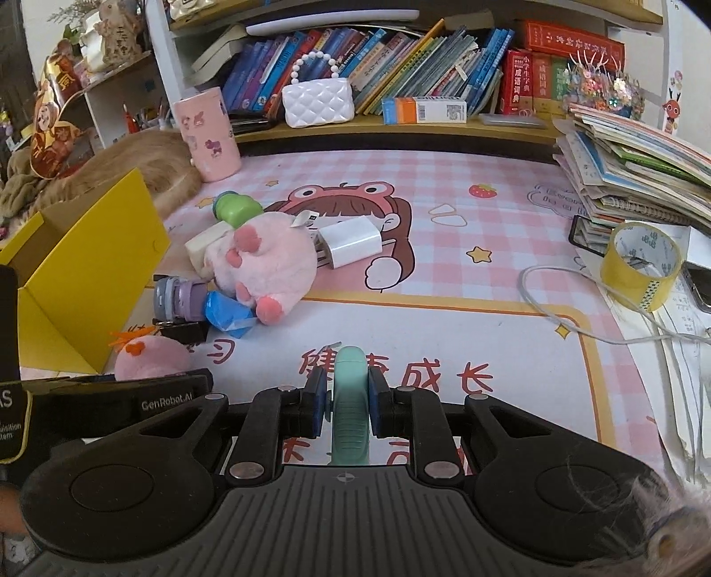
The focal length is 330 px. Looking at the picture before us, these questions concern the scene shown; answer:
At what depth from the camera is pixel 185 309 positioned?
0.813 feet

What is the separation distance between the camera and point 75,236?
0.748 feet

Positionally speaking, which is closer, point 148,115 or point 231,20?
point 231,20

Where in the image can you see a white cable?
(560, 310)

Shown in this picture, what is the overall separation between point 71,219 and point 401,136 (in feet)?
1.850

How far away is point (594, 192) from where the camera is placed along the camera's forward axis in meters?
0.293

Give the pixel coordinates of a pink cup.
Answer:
[206,133]

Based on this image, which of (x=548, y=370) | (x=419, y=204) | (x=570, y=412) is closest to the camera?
(x=570, y=412)

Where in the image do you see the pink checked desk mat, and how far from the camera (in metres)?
(444,186), 0.410 metres

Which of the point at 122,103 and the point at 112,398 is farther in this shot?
the point at 122,103

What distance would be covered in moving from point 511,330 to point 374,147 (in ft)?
1.473

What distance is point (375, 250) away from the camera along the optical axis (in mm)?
313

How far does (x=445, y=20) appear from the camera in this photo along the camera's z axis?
410mm

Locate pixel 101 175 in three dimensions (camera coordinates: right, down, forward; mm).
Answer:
(-451, -223, 467)

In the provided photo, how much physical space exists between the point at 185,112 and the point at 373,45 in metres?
0.346

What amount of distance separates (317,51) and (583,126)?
1.556ft

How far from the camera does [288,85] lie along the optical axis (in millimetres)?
507

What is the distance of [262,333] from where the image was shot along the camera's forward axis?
0.879 feet

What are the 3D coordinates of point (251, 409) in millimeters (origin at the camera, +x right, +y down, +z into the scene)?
(-24, 30, 81)

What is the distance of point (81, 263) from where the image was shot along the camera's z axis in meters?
0.234
